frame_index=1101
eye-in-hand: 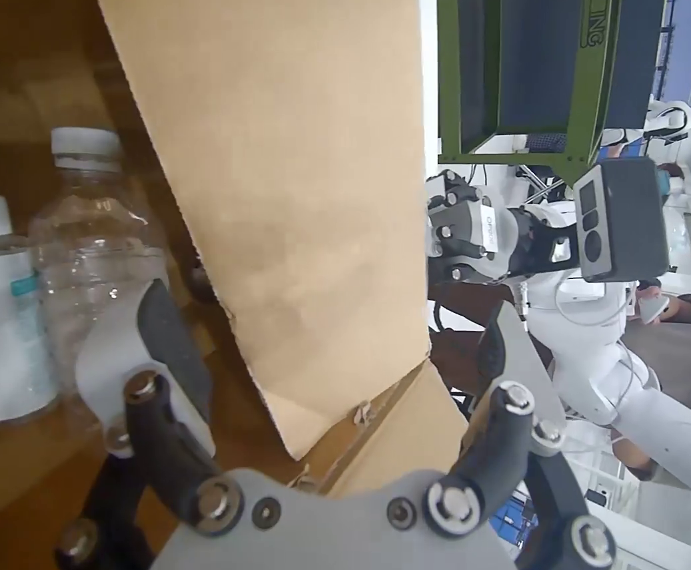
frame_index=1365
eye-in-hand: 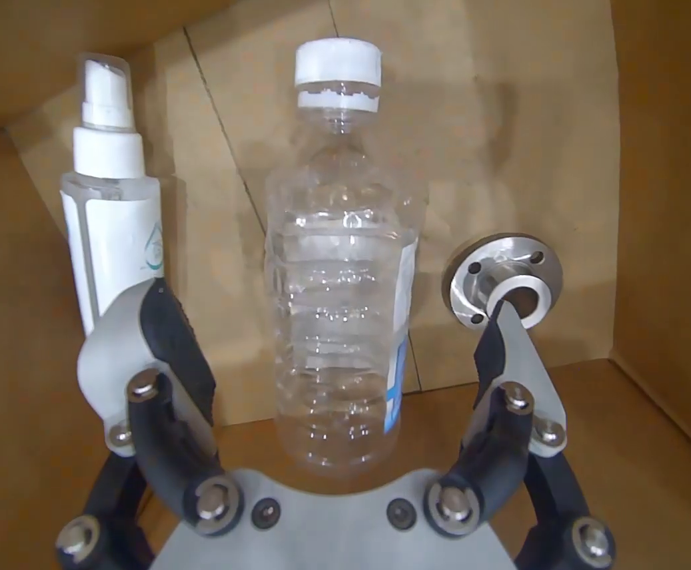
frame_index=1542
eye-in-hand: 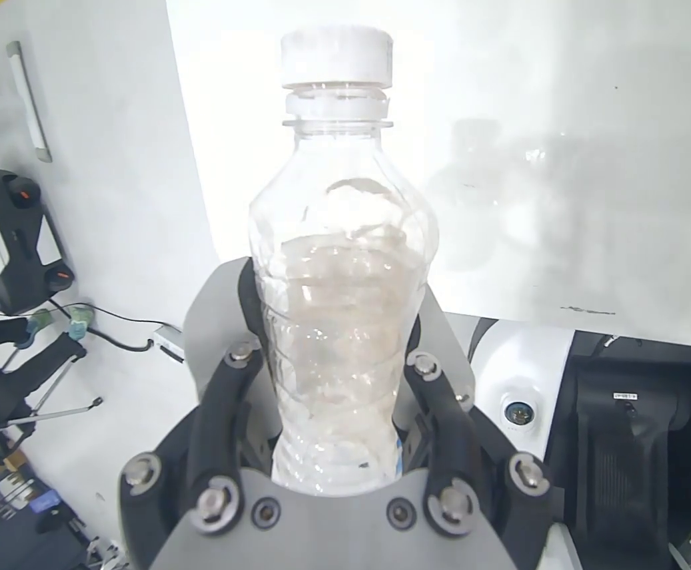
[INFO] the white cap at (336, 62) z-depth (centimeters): 8.0
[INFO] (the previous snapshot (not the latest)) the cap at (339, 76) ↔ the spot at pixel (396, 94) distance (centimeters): 4.5
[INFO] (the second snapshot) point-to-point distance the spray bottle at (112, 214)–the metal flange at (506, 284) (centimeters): 18.3
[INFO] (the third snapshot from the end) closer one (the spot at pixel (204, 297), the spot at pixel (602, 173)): spot at pixel (602, 173)
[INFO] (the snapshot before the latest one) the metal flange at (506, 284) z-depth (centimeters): 15.8
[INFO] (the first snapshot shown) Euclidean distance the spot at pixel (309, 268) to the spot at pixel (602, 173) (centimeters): 16.5
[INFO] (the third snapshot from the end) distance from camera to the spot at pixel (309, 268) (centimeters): 15.1
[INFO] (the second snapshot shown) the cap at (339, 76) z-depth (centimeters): 10.5
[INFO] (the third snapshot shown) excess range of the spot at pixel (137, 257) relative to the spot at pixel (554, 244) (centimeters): 110.2
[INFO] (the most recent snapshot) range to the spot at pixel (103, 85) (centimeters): 106.0
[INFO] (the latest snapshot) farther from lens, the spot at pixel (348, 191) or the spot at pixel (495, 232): spot at pixel (495, 232)
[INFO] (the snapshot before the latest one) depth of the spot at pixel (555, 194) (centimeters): 15.2
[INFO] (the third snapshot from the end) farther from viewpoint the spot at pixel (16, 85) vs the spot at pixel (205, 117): spot at pixel (16, 85)
